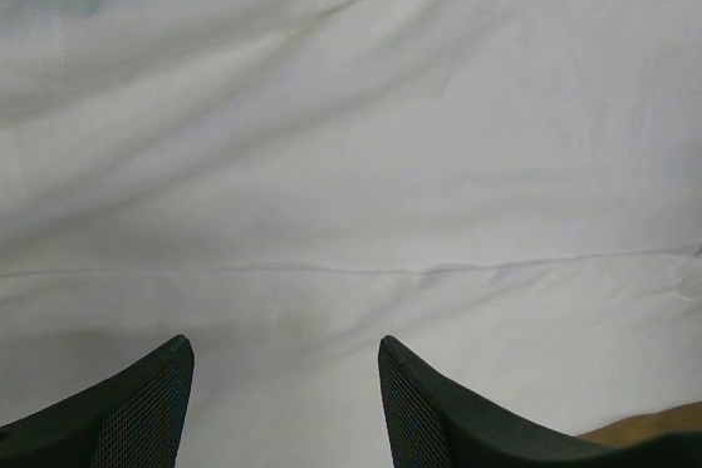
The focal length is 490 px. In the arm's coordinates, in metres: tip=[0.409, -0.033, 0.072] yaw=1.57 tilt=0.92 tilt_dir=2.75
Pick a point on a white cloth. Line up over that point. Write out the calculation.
White cloth: at (281, 171)
Where the gripper would land: (227, 325)
Gap right in the picture ≈ 0.023 m
Gap up in the picture ≈ 0.063 m
Picture right, in the arm's axes = (cos(yaw), sin(yaw)) = (cos(1.57), sin(1.57)) = (0.001, 1.000)
Picture up, in the arm's axes = (-sin(yaw), cos(yaw)) = (-1.000, 0.001)
Move = gap right · picture right + gap up · picture up = 0.023 · (0.001, 1.000) + 0.063 · (-1.000, 0.001) = (-0.063, 0.023) m
Target = tip + move = (0.409, -0.033) + (-0.063, 0.023) = (0.346, -0.010) m
Length of the move = √((-0.063)² + 0.023²) = 0.067 m
Already lined up (within 0.02 m)? 0.067 ≥ 0.02, so no
